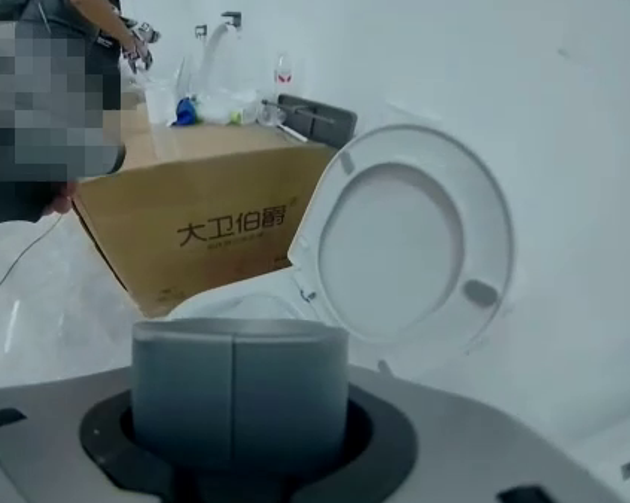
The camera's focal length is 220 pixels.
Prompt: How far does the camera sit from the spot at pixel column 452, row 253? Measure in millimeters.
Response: approx. 275 mm

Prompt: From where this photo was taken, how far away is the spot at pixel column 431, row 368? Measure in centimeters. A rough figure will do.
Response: approx. 30 cm

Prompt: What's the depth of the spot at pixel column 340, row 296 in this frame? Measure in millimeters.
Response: approx. 450 mm

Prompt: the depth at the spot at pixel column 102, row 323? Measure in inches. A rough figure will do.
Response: approx. 25 in

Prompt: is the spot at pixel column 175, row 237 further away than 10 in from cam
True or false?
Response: true

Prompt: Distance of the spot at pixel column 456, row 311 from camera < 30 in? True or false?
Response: true

